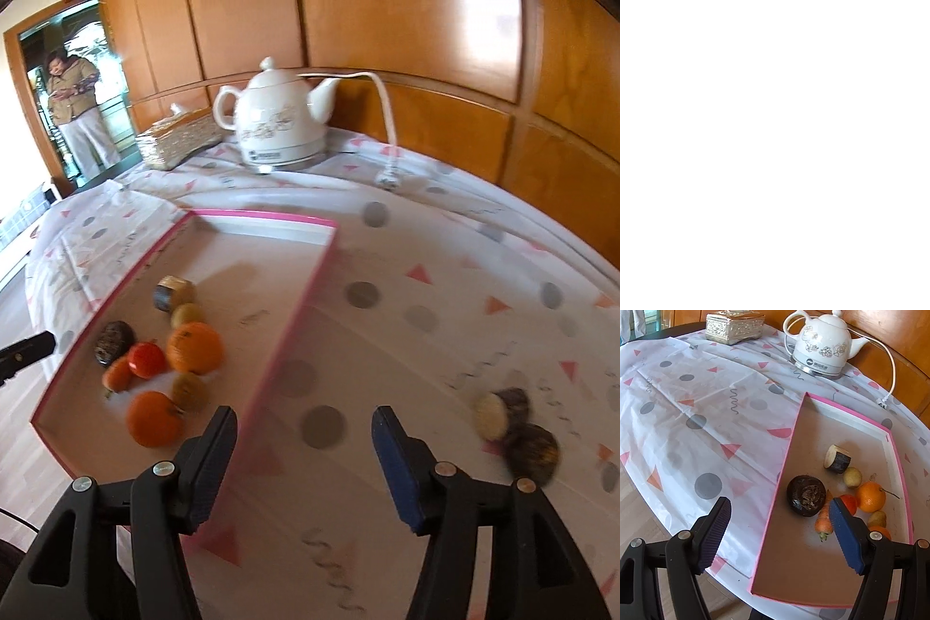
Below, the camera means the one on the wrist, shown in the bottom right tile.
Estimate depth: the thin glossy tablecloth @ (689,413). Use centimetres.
23.3 cm.
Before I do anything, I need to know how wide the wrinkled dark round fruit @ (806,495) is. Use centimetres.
4.2 cm.
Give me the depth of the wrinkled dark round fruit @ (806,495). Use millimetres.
172 mm.
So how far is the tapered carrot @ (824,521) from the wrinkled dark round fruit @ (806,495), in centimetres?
3.3 cm.
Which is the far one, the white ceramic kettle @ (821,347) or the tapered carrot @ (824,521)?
The white ceramic kettle.
